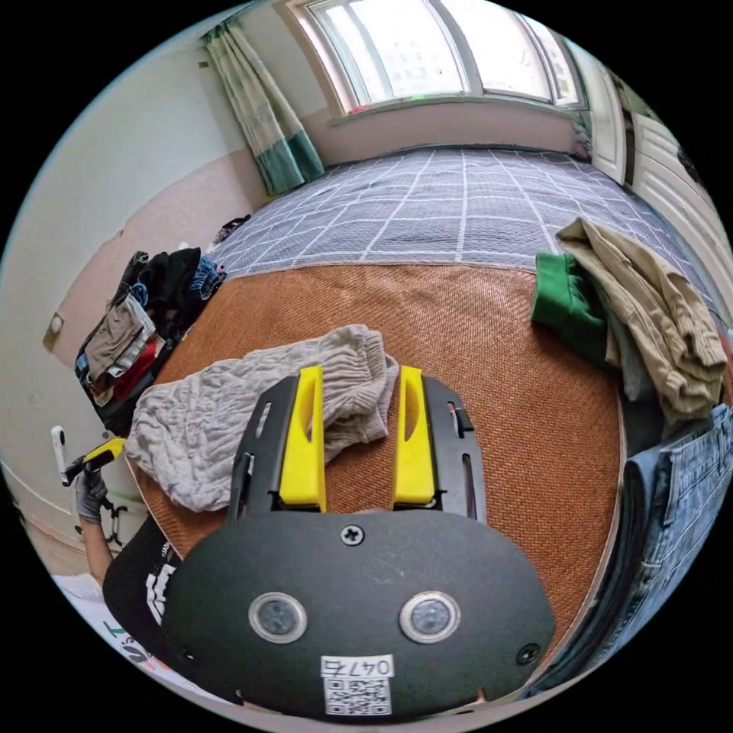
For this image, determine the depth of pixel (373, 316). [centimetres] approx. 31cm
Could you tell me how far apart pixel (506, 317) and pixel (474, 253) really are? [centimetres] approx. 16cm
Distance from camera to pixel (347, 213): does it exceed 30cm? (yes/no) yes
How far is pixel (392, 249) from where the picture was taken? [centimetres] approx. 39cm
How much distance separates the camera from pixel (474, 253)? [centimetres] approx. 32cm
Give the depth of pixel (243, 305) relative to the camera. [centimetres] approx. 45cm
